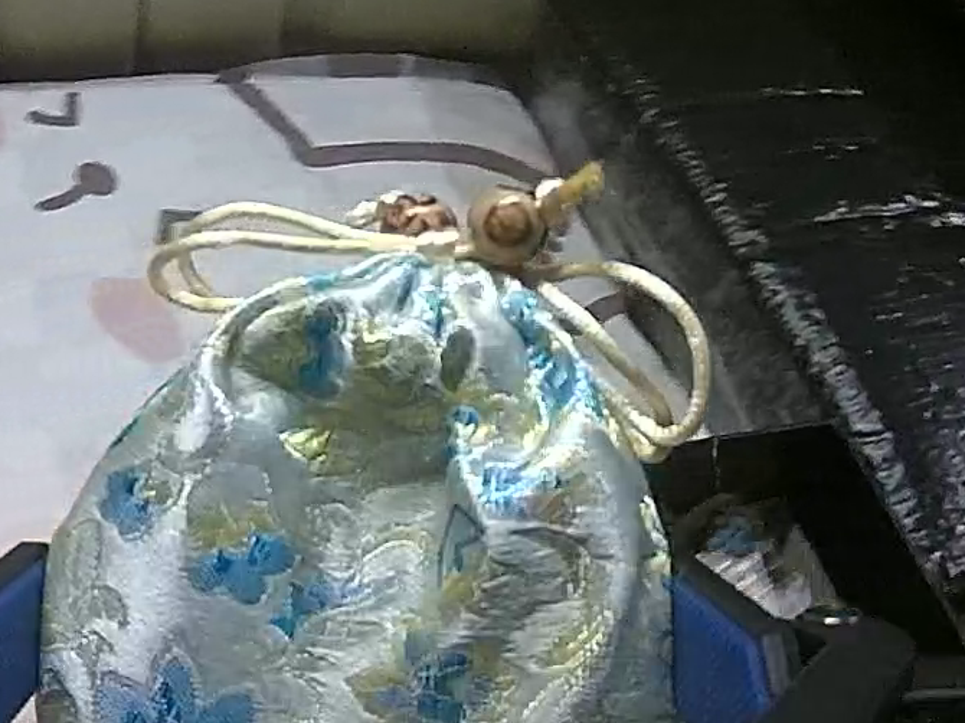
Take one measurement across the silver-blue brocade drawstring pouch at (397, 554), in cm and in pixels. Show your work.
Actual size ≈ 7.9 cm
Opposite edges: (50, 560), (666, 551)
Size in the image = sqrt((666 - 50)^2 + (560 - 551)^2) = 616 px
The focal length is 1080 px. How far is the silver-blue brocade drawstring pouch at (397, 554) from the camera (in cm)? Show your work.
Depth = focal length * actual size / size in the image = 1080 * 7.9 / 616 = 13.9 cm
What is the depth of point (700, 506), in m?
0.330
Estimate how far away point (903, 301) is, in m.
0.375
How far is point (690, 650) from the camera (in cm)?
12.0
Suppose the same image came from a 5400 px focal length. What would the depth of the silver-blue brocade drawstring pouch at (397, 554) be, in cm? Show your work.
Depth = focal length * actual size / size in the image = 5400 * 7.9 / 616 = 69.3 cm
